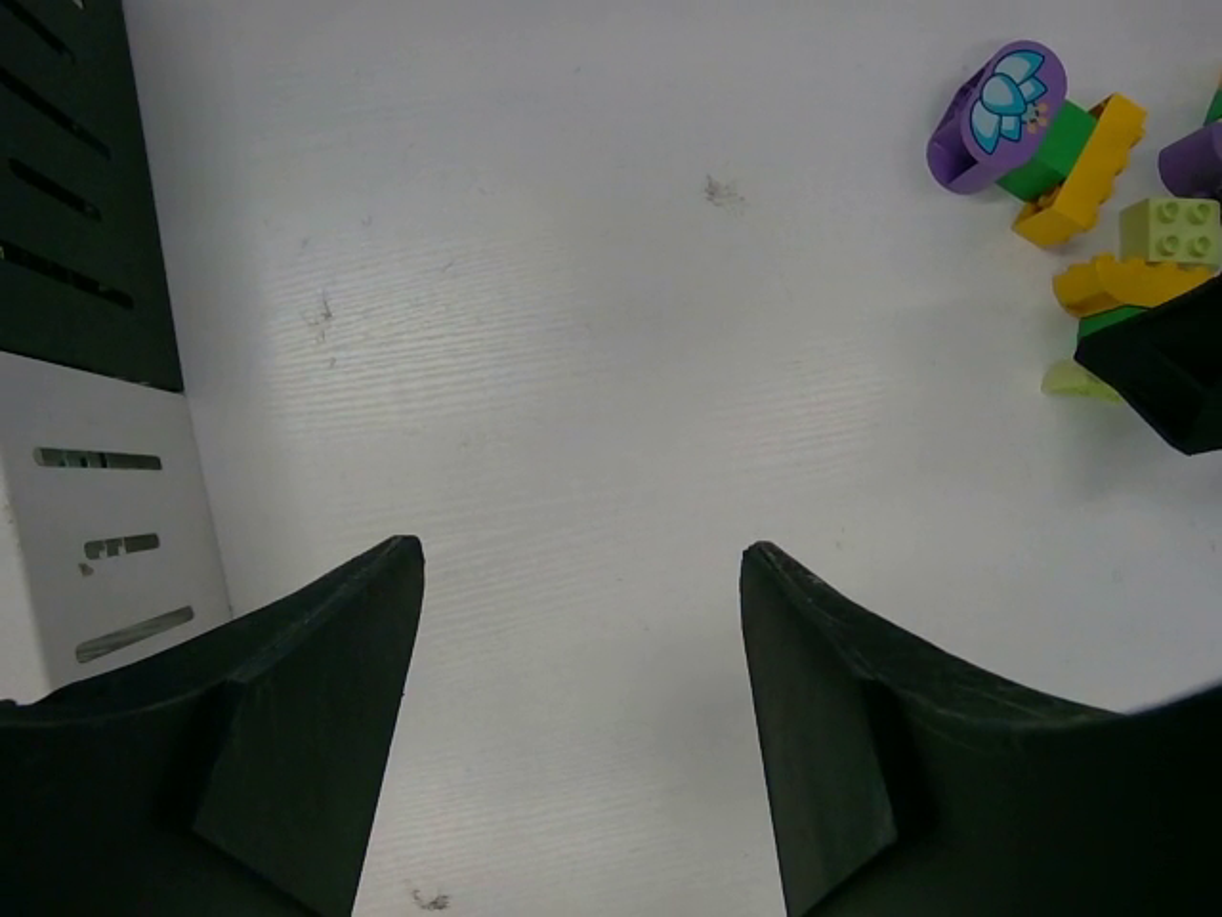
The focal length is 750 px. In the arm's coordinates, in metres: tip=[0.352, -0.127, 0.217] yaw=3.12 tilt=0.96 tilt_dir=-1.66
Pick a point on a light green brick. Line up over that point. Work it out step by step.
Light green brick: at (1177, 230)
Going straight down, the gripper lands at: (547, 537)
Gap right in the image ≈ 0.296 m
Gap up in the image ≈ 0.147 m
Image right, in the arm's axes = (cos(yaw), sin(yaw)) = (cos(3.12), sin(3.12)) = (-1.000, 0.022)
Image up, in the arm's axes = (-sin(yaw), cos(yaw)) = (-0.022, -1.000)
Move = gap right × image right + gap up × image up = 0.296 × (-1.000, 0.022) + 0.147 × (-0.022, -1.000) = (-0.299, -0.140) m
New position = tip + move = (0.352, -0.127) + (-0.299, -0.140) = (0.053, -0.267) m
Distance to move = √((-0.299)² + (-0.140)²) = 0.330 m
Already lined up (within 0.02 m)? 0.330 ≥ 0.02, so no
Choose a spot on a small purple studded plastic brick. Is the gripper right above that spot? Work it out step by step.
Small purple studded plastic brick: at (990, 132)
Going straight down, the gripper lands at: (547, 537)
Gap right in the image ≈ 0.194 m
Gap up in the image ≈ 0.182 m
Image right, in the arm's axes = (cos(yaw), sin(yaw)) = (cos(3.12), sin(3.12)) = (-1.000, 0.022)
Image up, in the arm's axes = (-sin(yaw), cos(yaw)) = (-0.022, -1.000)
Move = gap right × image right + gap up × image up = 0.194 × (-1.000, 0.022) + 0.182 × (-0.022, -1.000) = (-0.198, -0.178) m
New position = tip + move = (0.352, -0.127) + (-0.198, -0.178) = (0.154, -0.305) m
Distance to move = √((-0.198)² + (-0.178)²) = 0.266 m
Lined up (within 0.02 m)? 0.266 ≥ 0.02, so no
